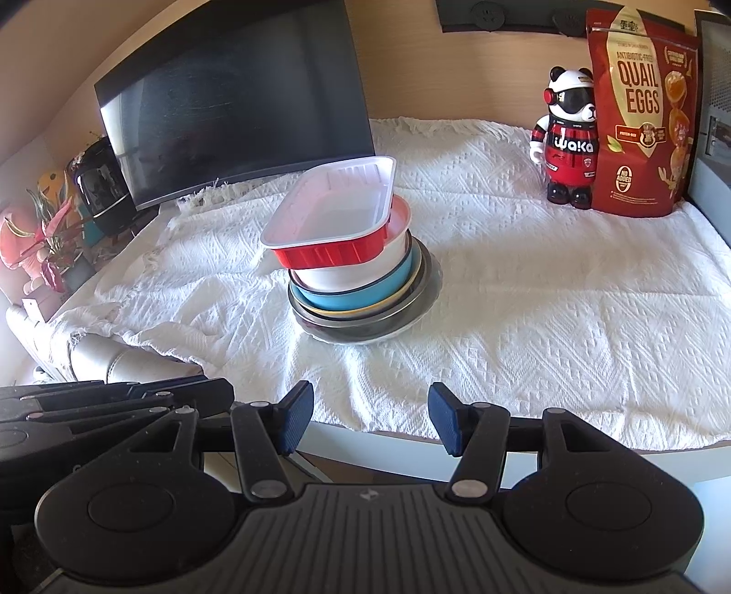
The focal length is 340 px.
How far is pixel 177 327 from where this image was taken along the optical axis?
46.5 cm

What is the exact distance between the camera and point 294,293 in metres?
0.378

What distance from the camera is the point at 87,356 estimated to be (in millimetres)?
447

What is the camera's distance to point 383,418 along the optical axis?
12.51 inches

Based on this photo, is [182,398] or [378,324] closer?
[182,398]

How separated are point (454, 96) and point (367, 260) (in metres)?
0.493

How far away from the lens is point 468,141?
57.9 cm

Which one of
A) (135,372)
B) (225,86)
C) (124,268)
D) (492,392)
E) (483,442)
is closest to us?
(483,442)

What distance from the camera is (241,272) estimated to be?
21.85 inches

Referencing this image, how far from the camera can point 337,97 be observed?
19.75 inches

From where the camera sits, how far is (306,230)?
0.341m

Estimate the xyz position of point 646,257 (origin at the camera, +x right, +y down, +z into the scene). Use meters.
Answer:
(0.416, -0.070, 0.386)

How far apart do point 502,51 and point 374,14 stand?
0.822 feet

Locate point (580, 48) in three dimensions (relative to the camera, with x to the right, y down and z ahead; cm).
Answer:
(37.6, -45.8, 38.8)

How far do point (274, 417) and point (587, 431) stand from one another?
0.089 m

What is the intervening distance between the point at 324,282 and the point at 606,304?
1.128ft

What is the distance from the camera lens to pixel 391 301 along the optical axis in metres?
0.341

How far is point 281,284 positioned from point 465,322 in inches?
10.76

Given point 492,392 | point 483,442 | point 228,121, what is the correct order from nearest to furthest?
point 483,442 → point 492,392 → point 228,121

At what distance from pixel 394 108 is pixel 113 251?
0.912 metres

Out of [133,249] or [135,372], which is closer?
[135,372]

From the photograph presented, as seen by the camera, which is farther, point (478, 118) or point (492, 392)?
point (478, 118)

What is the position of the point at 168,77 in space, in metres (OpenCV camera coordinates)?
(-0.443, -0.497, 0.523)
